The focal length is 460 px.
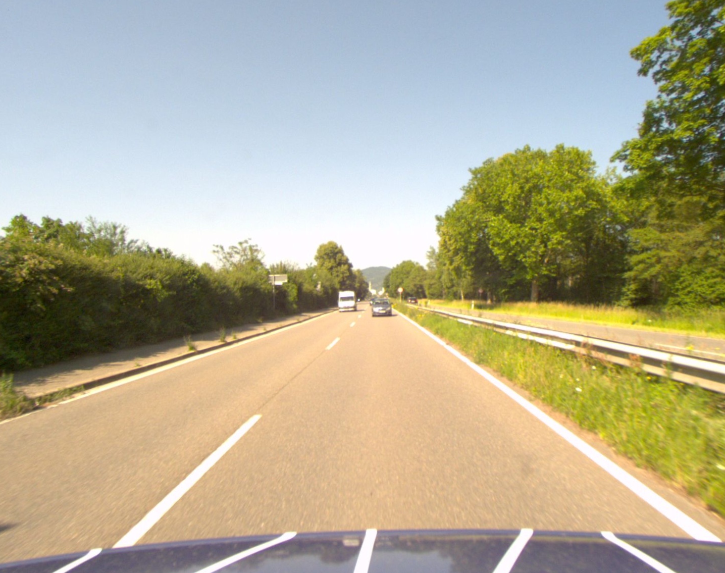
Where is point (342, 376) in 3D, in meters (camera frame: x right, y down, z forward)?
(-0.42, 1.91, 9.70)

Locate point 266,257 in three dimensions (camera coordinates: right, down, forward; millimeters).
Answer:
(-8046, -2395, 38918)

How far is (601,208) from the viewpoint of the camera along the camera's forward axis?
43602mm

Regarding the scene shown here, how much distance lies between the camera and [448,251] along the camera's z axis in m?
59.3

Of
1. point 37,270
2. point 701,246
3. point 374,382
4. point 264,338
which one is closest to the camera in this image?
point 374,382

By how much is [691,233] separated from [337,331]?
3067 cm

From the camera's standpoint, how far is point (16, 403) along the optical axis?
7144 mm

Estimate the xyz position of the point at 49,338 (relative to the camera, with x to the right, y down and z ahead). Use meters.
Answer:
(-7.61, 1.28, 11.33)

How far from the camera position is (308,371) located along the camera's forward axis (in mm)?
10481

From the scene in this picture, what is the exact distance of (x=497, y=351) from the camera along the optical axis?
31.0 ft

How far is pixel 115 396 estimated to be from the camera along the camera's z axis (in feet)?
29.0

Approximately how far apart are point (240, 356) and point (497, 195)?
124 ft

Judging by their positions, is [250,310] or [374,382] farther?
[250,310]

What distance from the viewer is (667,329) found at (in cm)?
2256

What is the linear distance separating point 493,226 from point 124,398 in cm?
4331

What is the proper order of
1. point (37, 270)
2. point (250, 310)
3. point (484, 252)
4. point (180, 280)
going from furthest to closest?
point (484, 252) → point (250, 310) → point (180, 280) → point (37, 270)

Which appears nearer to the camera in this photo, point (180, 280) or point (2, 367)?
point (2, 367)

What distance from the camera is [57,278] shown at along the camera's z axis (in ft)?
39.4

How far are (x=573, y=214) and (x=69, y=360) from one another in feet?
158

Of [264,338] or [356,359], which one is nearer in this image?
[356,359]

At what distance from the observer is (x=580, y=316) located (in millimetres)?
32884

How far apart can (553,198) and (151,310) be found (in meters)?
35.7

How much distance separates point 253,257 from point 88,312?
1010 inches
